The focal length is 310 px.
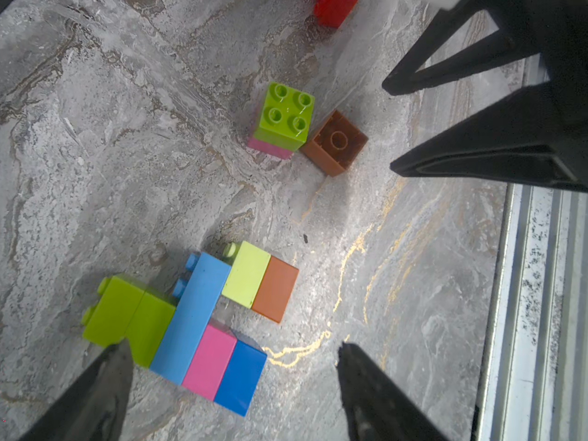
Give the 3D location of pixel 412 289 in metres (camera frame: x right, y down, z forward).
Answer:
(0.083, 0.046, 0.255)

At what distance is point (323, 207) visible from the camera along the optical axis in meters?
0.236

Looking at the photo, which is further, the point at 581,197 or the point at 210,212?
the point at 581,197

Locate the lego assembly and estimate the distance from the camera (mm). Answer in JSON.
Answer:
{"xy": [197, 324], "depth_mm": 168}

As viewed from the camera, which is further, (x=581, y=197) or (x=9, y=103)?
(x=581, y=197)

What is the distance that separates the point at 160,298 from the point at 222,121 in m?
0.121

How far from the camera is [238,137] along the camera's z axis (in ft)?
0.714

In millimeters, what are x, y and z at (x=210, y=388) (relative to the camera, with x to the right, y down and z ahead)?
(-46, 83, 168)

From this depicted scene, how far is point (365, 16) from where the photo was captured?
0.267 metres

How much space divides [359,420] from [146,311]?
0.114 m

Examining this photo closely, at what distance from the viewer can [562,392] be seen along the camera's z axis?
0.939 feet

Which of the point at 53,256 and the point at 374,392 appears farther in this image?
the point at 53,256

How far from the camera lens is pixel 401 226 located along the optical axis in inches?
10.14

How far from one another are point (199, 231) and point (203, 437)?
0.117 meters

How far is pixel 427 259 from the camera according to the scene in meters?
0.263

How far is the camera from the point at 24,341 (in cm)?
16.1

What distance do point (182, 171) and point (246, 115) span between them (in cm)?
6.2

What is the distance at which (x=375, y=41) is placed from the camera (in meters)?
0.268
